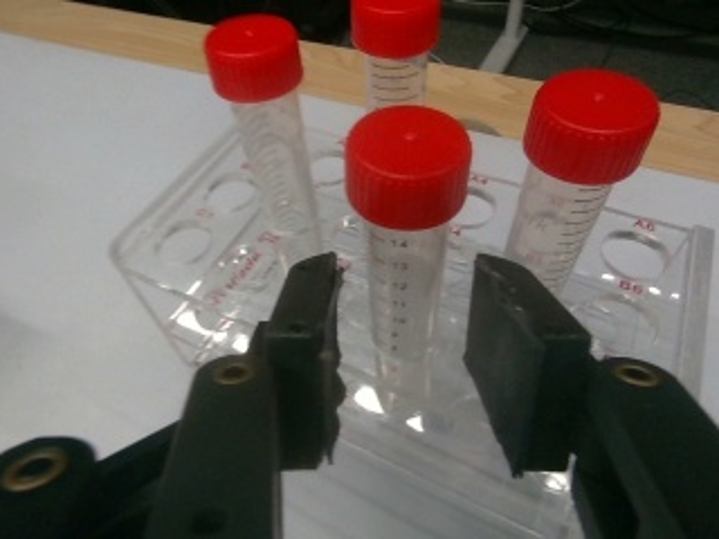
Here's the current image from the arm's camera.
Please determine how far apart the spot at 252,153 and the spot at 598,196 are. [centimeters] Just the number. 8.1
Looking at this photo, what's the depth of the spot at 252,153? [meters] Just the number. 0.125
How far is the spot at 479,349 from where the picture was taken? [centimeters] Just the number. 9.4
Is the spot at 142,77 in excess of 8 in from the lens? Yes
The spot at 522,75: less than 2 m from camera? Yes
